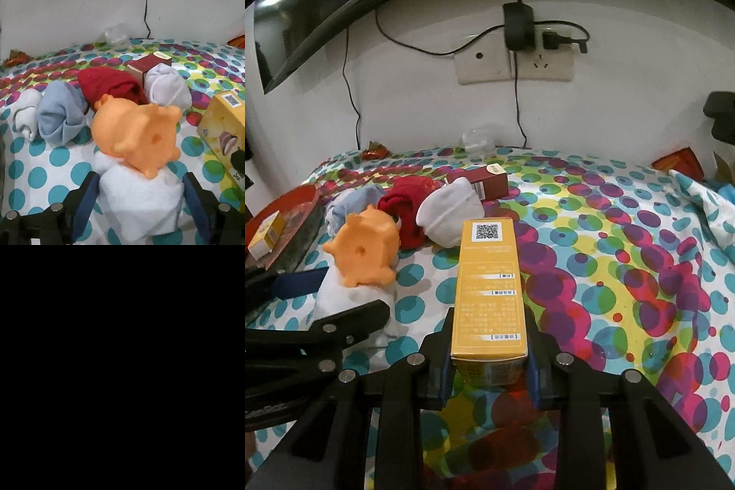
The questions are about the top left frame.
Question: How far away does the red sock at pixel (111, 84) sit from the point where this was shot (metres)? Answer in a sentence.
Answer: The red sock at pixel (111, 84) is at a depth of 0.140 metres.

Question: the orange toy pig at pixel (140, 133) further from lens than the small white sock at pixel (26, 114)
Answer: No.

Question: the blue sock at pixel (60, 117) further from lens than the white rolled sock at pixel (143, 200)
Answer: Yes.

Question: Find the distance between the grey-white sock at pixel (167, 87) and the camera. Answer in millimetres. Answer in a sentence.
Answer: Measured from the camera, the grey-white sock at pixel (167, 87) is 135 millimetres away.

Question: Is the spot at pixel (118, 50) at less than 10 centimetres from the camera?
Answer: No.

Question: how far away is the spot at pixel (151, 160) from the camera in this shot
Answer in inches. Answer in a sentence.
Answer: Relative to the camera, the spot at pixel (151, 160) sits at a depth of 3.7 inches.

